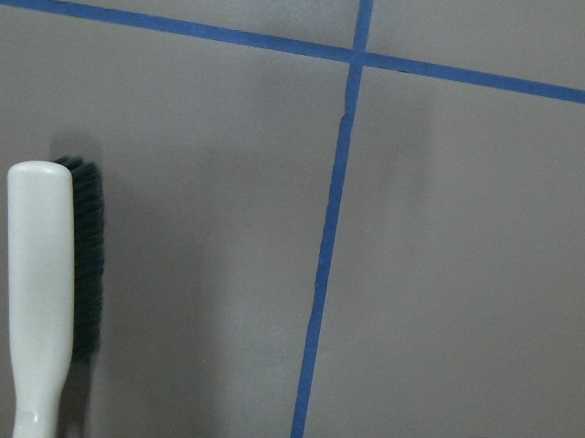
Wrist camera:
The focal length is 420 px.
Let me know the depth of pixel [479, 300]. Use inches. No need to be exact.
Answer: Pixel [479, 300] sits about 13 inches away.
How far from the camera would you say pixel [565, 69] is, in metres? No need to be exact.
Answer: Depth: 0.33 metres.
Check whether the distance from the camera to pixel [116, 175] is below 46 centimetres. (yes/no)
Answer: yes
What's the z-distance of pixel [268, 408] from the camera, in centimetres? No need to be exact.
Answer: Estimated at 33 centimetres.
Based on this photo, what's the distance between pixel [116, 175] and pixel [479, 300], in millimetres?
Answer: Somewhere around 299 millimetres.
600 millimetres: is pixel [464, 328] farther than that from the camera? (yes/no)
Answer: no
